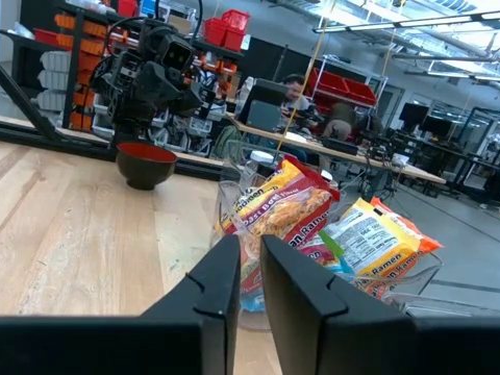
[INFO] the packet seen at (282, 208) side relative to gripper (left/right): right
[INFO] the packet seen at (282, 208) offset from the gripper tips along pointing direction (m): 0.221
